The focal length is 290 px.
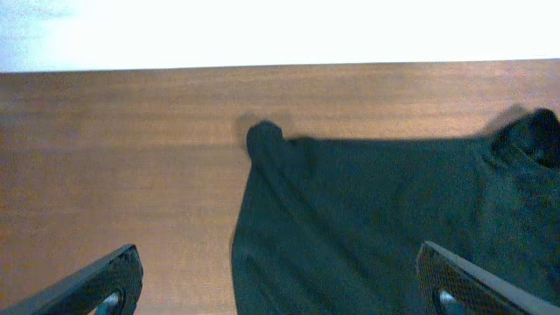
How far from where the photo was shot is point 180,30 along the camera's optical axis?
42.2cm

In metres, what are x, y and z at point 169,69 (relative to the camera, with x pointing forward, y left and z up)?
(0.503, 0.198, 0.158)

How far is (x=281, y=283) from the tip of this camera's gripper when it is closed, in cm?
32.4

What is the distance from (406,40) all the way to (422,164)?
20.7cm

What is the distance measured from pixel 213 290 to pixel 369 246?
0.748 feet

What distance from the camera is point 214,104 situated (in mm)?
482

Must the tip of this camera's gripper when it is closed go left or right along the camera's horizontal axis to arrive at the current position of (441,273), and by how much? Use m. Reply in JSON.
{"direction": "right", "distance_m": 0.047}

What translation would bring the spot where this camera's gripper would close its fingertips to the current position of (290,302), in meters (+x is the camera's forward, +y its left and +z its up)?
(0.285, -0.015, -0.160)

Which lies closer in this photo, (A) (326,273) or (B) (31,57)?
(A) (326,273)

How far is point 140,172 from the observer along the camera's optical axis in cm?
44.1

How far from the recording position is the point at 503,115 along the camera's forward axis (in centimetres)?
48.4

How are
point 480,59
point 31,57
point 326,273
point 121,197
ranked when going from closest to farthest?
point 326,273, point 121,197, point 31,57, point 480,59

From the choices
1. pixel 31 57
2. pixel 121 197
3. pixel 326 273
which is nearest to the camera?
pixel 326 273

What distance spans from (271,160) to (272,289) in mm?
184

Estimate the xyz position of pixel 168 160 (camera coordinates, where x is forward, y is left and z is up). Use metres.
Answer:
(0.448, 0.177, -0.004)

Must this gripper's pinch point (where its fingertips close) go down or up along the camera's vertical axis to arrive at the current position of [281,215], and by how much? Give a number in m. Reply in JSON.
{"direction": "down", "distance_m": 0.051}

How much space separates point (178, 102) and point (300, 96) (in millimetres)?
208

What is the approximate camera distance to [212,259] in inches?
15.78

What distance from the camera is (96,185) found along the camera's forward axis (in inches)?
17.04

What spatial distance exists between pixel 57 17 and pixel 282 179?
1.280 ft

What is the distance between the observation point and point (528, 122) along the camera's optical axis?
46.1 cm

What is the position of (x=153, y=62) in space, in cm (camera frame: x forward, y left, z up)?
(49.2, 22.1, 16.6)

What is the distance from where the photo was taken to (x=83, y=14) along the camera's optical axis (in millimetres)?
387

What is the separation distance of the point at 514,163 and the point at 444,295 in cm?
48.2

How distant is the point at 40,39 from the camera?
16.79 inches

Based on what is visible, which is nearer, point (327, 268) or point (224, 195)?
point (327, 268)

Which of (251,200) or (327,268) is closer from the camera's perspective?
(327,268)
